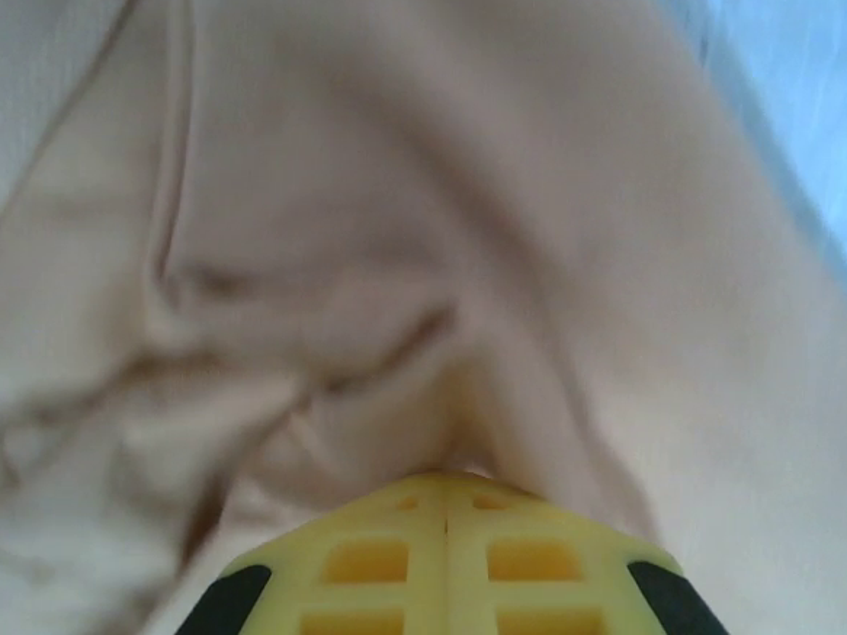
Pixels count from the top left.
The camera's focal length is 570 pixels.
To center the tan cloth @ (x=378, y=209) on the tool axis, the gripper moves 1 cm to the left and 4 cm up.
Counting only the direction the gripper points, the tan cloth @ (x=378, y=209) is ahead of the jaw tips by 2 cm.
